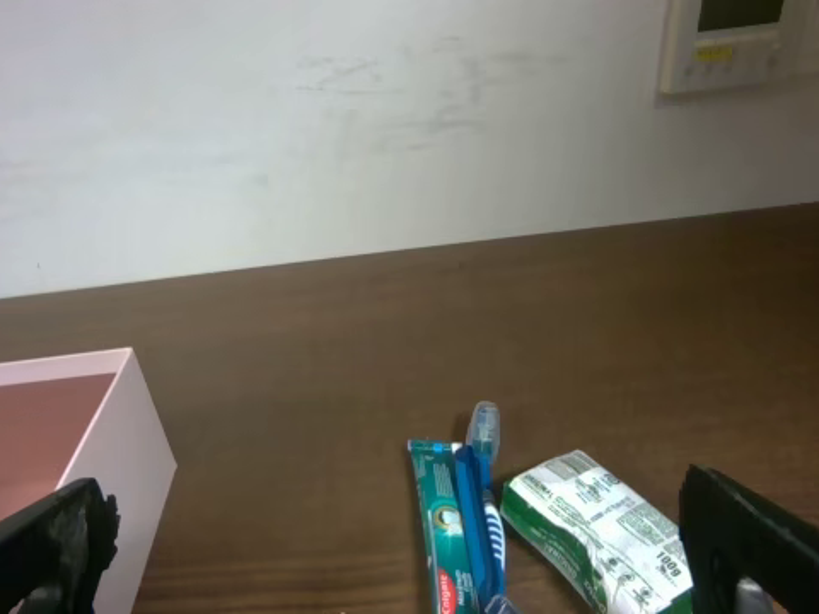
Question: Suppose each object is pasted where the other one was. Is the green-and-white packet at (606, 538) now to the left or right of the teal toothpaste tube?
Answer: left

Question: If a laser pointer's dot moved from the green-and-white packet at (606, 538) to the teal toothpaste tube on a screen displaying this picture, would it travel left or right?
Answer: left

